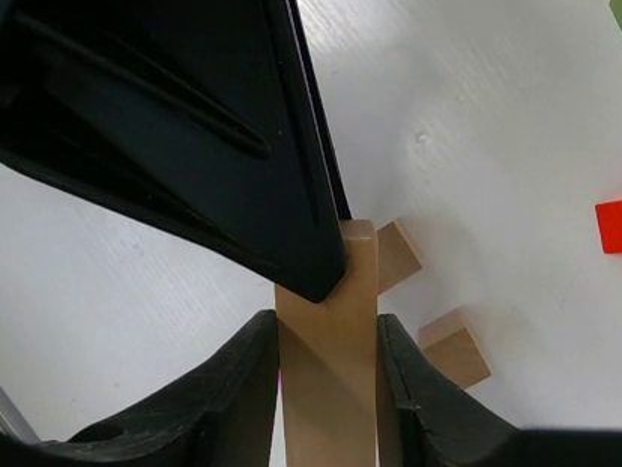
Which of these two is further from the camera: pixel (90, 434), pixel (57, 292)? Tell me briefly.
Pixel (57, 292) is the farther one.
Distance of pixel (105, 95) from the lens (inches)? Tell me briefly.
Roughly 4.4 in from the viewpoint.
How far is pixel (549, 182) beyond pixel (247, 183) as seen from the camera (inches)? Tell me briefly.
6.5 in, approximately.
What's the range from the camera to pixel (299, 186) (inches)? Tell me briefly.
4.8 in, roughly.
